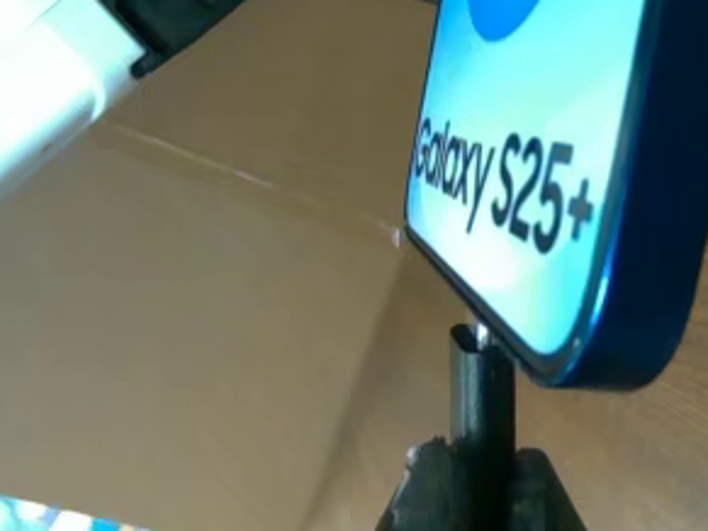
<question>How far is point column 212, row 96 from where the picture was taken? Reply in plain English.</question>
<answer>Estimated at 35.6 inches.</answer>
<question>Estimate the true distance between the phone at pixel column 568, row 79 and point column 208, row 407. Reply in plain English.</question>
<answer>~36.8 inches</answer>
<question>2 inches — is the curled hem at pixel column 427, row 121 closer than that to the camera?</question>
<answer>I can't tell, because I don't see any curled hem.</answer>
